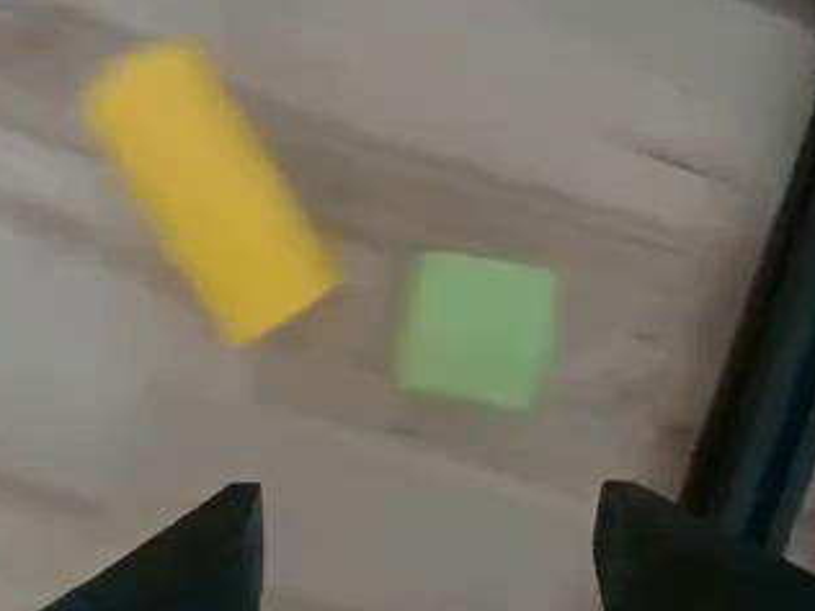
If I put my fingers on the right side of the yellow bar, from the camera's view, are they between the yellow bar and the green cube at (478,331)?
yes
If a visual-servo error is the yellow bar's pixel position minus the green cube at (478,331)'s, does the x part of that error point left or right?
left
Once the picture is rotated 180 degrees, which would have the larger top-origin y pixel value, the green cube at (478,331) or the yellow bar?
the yellow bar
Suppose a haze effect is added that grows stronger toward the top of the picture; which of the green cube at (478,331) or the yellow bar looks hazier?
the yellow bar
